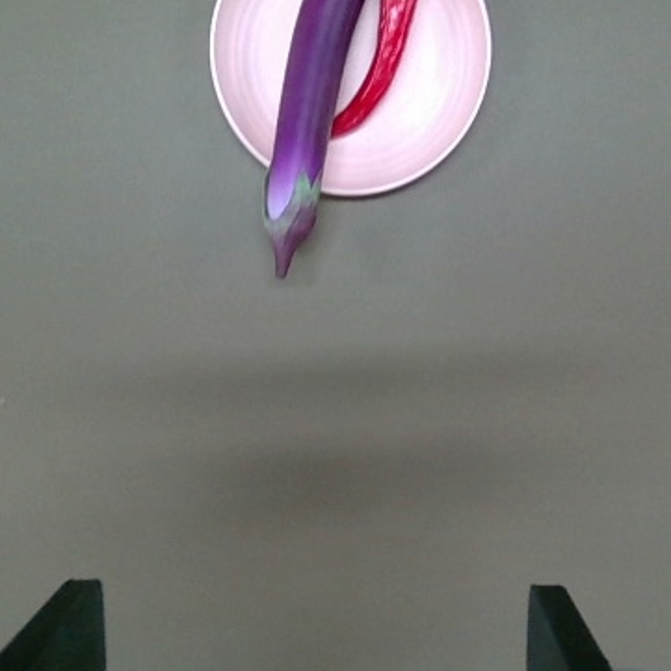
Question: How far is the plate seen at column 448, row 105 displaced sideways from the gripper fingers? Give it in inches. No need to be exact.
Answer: Right: 3 in.

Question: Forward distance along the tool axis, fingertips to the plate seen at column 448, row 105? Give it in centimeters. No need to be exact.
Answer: 38 cm.

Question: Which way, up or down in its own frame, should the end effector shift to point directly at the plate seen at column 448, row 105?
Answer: Up.

